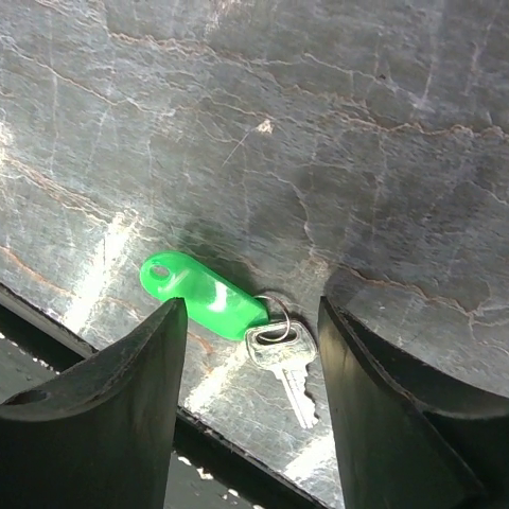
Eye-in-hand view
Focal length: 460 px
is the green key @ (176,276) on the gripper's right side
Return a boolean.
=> False
